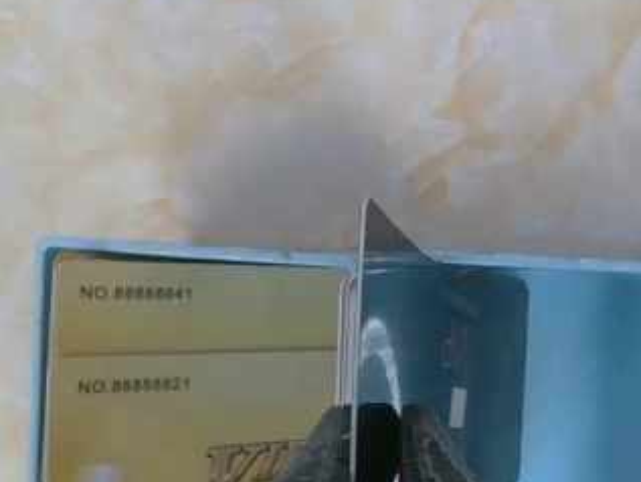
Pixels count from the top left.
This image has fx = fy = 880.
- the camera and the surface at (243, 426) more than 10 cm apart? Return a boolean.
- true
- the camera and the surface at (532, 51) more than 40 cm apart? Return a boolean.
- false
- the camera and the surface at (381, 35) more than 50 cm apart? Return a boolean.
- false
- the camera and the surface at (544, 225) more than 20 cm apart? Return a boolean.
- true
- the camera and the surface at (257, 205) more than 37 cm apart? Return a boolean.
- false
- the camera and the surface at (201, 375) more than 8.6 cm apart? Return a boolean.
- true
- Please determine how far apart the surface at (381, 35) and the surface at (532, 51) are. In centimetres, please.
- 4.3 cm
